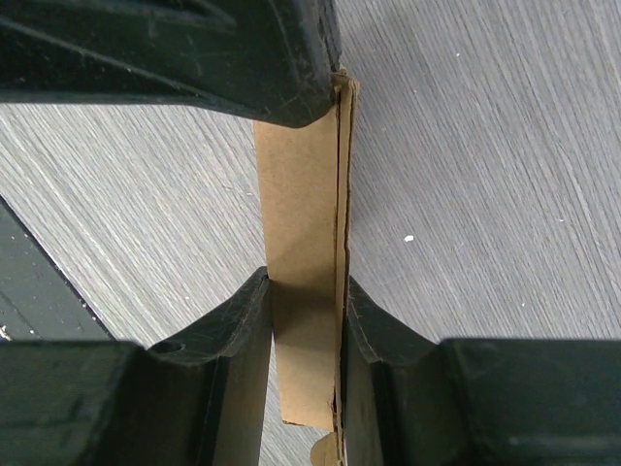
From where the picture was taken, pixel (601, 310) is about 22.2 cm away.
From where the picture was taken, pixel (424, 267) is about 21.8 cm away.
From where the picture was taken, pixel (69, 226) is about 21.7 cm away.
From where the picture was taken, pixel (307, 435) is about 25.9 cm away.
From where the picture was taken, pixel (92, 230) is about 21.7 cm away.
From where the picture was taken, pixel (365, 58) is about 18.5 cm away.
